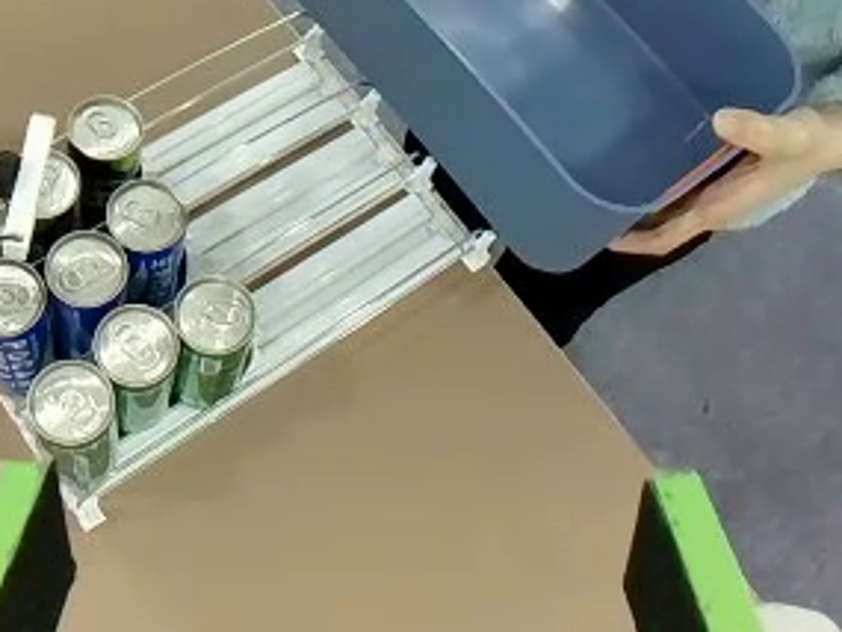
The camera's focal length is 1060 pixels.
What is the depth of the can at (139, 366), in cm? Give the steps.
Physical size ≈ 4.5 cm
Endpoints: (110, 377), (179, 352)
Apparent size = sqrt((179 - 110)^2 + (377 - 352)^2) = 73 px
Depth = focal length * physical size / apparent size = 1060 * 4.5 / 73 = 65.3 cm
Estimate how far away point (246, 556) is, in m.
0.714
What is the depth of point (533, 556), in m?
0.745
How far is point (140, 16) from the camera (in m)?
0.901
